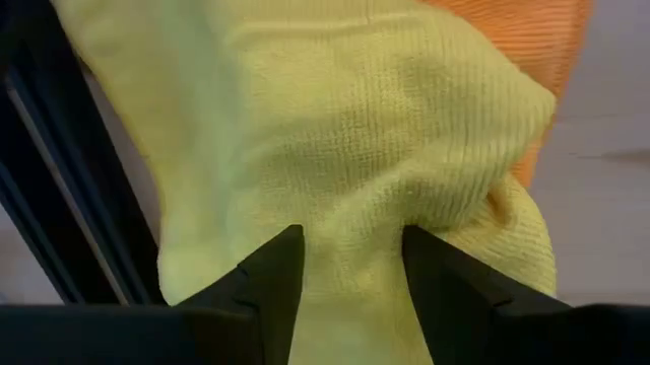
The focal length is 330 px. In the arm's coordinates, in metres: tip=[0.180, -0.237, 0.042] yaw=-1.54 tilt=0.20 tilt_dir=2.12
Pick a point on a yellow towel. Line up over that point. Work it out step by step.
Yellow towel: at (350, 279)
Going straight down, the gripper lands at: (359, 233)
Error right in the image: about -0.002 m
Error up in the image: about -0.019 m
Image right, in the arm's axes = (cos(yaw), sin(yaw)) = (cos(-1.54), sin(-1.54)) = (0.031, -1.000)
Image up, in the arm's axes = (-sin(yaw), cos(yaw)) = (1.000, 0.031)
Move = error right * image right + error up * image up = -0.002 * (0.031, -1.000) + (-0.019) * (1.000, 0.031) = (-0.019, 0.001) m
New position = tip + move = (0.180, -0.237) + (-0.019, 0.001) = (0.161, -0.236) m
Distance to move = sqrt((-0.019)^2 + 0.001^2) = 0.019 m
Lined up already (within 0.02 m)? 0.019 < 0.02, so yes
